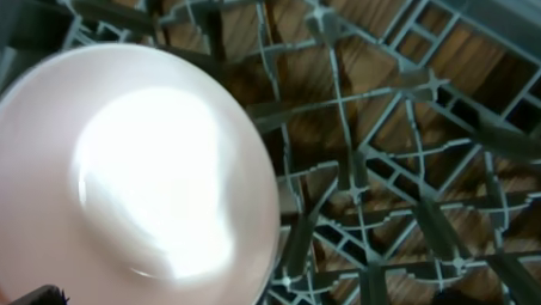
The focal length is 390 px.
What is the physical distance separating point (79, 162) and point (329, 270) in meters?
0.176

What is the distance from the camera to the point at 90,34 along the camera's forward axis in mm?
263

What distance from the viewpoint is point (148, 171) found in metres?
0.182

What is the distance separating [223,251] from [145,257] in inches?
1.62

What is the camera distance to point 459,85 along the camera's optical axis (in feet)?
0.776

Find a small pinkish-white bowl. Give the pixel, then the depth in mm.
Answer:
(127,196), 186 mm

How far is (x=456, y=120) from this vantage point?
235 millimetres

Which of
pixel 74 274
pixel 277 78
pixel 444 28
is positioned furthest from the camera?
pixel 277 78

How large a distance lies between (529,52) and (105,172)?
0.231m

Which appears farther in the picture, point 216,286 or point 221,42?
point 221,42

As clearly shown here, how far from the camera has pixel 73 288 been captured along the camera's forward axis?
0.548ft

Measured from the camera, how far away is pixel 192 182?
180mm

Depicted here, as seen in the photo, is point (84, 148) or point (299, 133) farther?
point (299, 133)

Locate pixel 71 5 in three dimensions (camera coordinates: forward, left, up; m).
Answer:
(0.178, 0.094, 0.069)

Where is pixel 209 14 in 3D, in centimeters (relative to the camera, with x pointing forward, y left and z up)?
(25.9, 4.1, 9.1)

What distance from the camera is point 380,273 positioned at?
249mm

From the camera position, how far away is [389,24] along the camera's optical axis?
0.777ft

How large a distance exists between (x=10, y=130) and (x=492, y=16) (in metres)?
0.231
